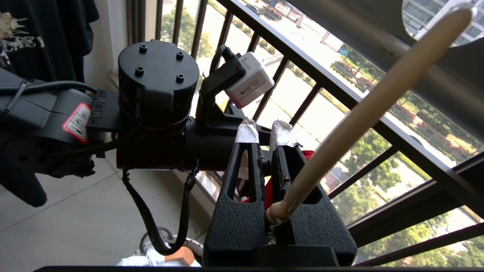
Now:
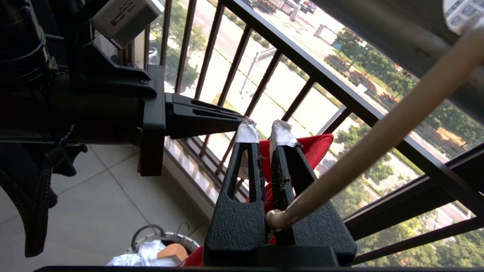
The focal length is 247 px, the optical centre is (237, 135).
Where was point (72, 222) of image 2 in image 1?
[82, 224]
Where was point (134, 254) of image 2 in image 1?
[142, 256]
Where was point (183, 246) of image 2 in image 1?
[190, 249]
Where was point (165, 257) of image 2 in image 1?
[173, 260]
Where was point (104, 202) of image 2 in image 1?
[113, 205]
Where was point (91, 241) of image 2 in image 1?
[100, 243]
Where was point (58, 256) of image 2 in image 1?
[67, 258]
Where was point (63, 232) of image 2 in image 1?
[73, 234]
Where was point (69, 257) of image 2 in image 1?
[79, 258]
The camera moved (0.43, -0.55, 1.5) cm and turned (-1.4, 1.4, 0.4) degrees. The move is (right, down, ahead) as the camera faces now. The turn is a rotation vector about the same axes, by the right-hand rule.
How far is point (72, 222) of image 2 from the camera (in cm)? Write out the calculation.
Same point in image 1: (82, 224)
Lens distortion: small
Without the rotation = (82, 224) rotated by (1.4, -1.4, -0.4) degrees = (75, 220)
Shift in x = 75 - 72 = 3 px, too small to triangulate
Depth ≈ 104.6 cm
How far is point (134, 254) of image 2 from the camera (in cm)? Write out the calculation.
Same point in image 1: (142, 256)
Lens distortion: small
Without the rotation = (142, 256) rotated by (1.4, -1.4, -0.4) degrees = (137, 250)
Shift in y = 250 - 254 = -4 px, too small to triangulate
Depth ≈ 80.7 cm
